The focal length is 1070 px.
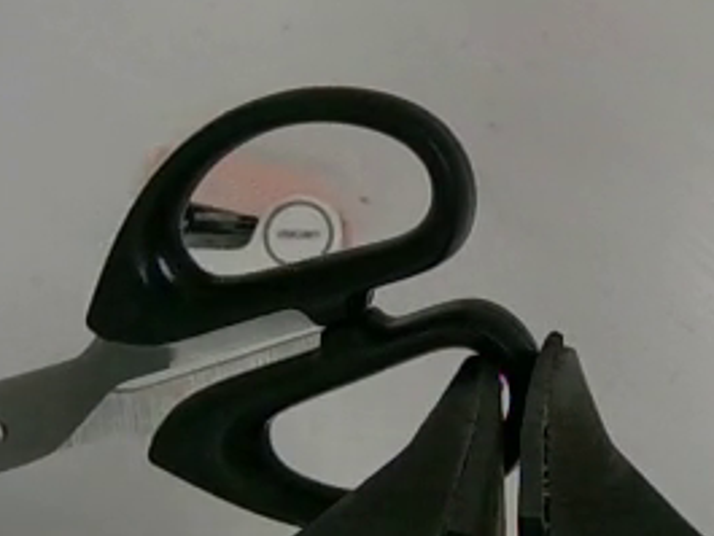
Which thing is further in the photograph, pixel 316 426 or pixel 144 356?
pixel 316 426

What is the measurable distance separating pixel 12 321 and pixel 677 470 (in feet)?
0.708

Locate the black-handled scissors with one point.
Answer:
(321, 109)

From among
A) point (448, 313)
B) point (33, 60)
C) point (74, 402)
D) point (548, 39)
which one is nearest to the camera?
point (448, 313)

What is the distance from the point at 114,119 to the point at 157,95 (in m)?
0.016

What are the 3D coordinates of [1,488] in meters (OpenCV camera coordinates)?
(-0.107, 0.068, 0.355)

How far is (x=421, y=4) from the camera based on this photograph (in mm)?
361

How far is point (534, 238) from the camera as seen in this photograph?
1.122 ft

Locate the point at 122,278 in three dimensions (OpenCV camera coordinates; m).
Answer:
(-0.032, 0.001, 0.159)

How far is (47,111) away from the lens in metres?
0.375

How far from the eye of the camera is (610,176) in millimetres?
341

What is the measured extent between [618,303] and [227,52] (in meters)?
0.155

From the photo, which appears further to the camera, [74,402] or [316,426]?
[316,426]

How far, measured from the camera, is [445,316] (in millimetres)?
148

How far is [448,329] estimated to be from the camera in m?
0.147

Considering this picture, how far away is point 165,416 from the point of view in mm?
167

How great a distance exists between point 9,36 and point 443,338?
280mm

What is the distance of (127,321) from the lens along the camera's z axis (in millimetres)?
162
